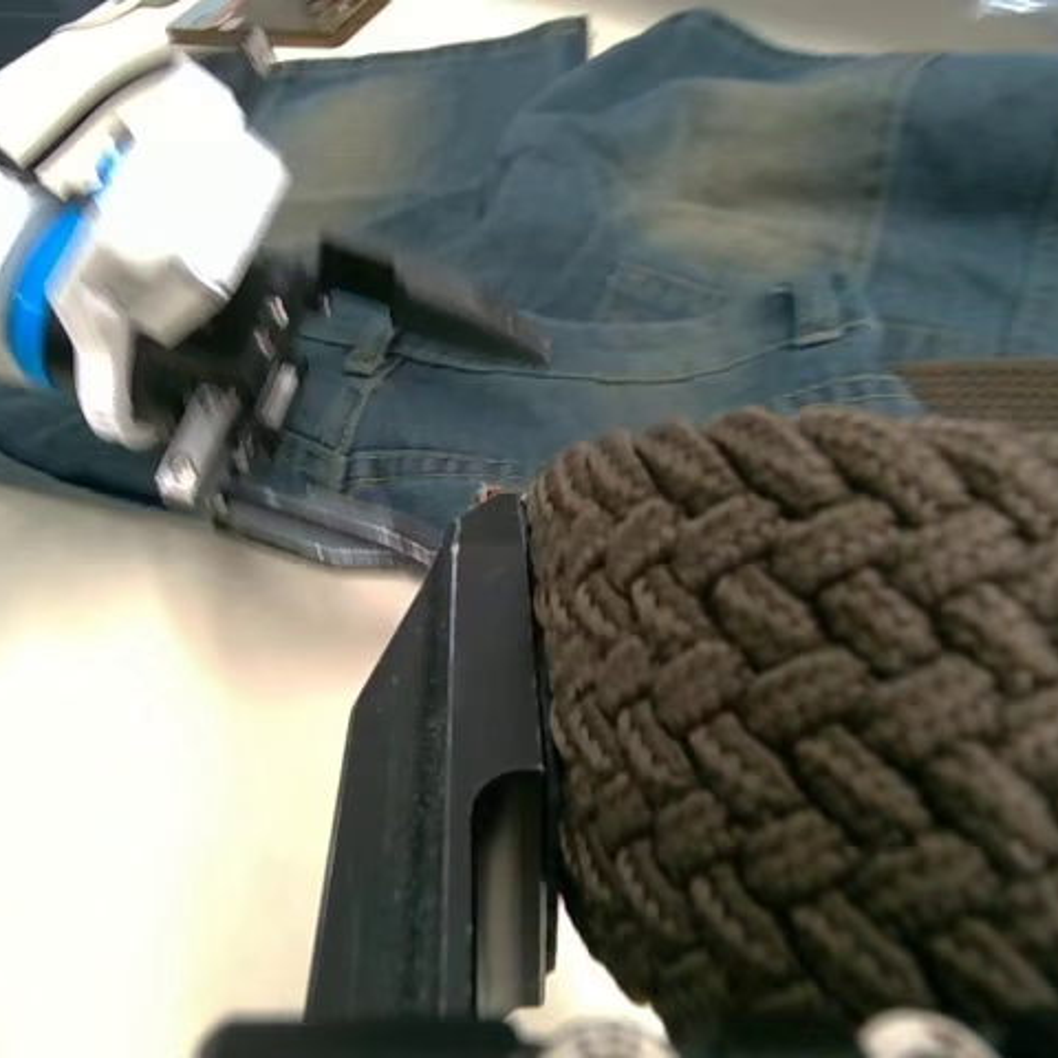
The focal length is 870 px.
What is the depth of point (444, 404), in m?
0.310
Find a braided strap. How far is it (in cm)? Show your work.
Location: (887, 673)
Edges: (872, 417), (906, 1002)
Span in pixels = √((906 − 872)² + (1002 − 417)²) = 586 px
True span ≈ 3.9 cm
Depth = focal length × true span / span in pixels = 870 × 3.9 / 586 = 5.8 cm
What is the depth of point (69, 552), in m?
0.331
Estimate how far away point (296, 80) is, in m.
0.531
